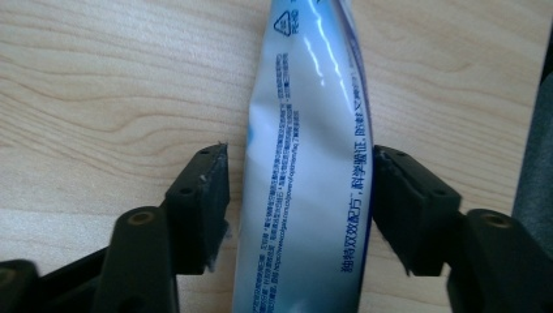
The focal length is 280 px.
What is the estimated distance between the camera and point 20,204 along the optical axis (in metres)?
0.103

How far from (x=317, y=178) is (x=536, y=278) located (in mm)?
52

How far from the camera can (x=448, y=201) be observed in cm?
6.7

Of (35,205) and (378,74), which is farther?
(378,74)

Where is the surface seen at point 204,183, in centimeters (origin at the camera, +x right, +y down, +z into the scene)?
(-1.8, 0.7, 7.1)

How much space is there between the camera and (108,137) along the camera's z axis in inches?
4.28

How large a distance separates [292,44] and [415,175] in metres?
0.051

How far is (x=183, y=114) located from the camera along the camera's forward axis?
0.373 feet

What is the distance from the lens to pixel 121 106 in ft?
0.361

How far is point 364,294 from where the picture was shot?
0.122m

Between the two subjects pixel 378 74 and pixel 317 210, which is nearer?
pixel 317 210

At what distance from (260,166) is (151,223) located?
0.130 ft

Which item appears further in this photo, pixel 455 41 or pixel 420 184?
pixel 455 41

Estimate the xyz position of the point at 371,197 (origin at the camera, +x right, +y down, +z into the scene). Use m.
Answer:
(0.029, 0.013, 0.086)

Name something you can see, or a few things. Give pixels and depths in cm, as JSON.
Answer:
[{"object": "flat silver-blue tube", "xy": [313, 170], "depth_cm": 8.8}]

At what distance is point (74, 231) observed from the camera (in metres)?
0.106

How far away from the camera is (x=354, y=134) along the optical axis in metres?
0.085

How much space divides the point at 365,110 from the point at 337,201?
0.029m
